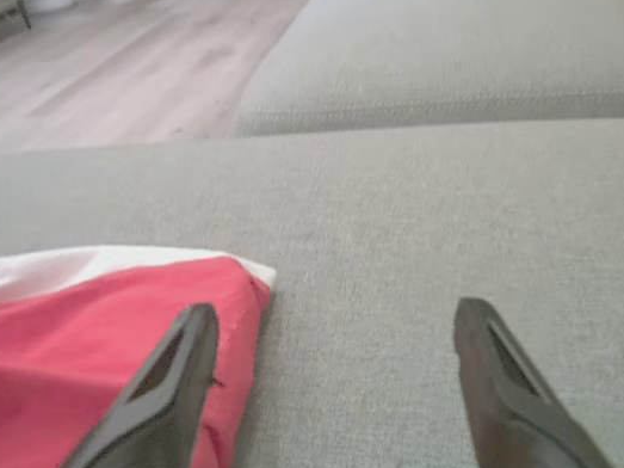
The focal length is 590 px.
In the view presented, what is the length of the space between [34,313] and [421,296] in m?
0.16

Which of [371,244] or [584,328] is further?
[371,244]

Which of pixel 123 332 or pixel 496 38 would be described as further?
pixel 496 38

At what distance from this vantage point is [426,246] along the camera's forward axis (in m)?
0.30

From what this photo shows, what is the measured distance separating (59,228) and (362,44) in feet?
1.45

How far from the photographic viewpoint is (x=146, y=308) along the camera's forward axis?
0.759 feet

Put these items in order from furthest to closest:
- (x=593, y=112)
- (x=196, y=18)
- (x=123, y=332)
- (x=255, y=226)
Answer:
(x=196, y=18) → (x=593, y=112) → (x=255, y=226) → (x=123, y=332)

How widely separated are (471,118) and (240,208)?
0.33 metres

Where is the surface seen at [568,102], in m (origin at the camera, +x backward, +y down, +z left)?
(-0.568, -0.127, -0.247)

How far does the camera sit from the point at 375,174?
0.38 meters

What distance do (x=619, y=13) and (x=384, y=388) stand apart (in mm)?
636

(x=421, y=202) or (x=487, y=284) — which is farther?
(x=421, y=202)

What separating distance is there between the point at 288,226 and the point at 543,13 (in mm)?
519

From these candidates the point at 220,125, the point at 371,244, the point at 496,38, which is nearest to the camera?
the point at 371,244

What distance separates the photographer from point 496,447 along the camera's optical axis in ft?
0.27

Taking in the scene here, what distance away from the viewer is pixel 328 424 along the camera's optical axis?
0.22 metres

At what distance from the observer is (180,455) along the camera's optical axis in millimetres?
85

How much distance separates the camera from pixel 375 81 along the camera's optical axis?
2.061 ft

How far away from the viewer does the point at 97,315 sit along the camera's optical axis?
0.23 m

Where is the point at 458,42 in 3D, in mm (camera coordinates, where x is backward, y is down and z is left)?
(-654, -209, -161)

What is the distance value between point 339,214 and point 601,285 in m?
0.14

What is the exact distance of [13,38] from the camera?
2850 mm

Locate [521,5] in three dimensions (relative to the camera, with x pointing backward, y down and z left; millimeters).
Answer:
(-716, -275, -253)
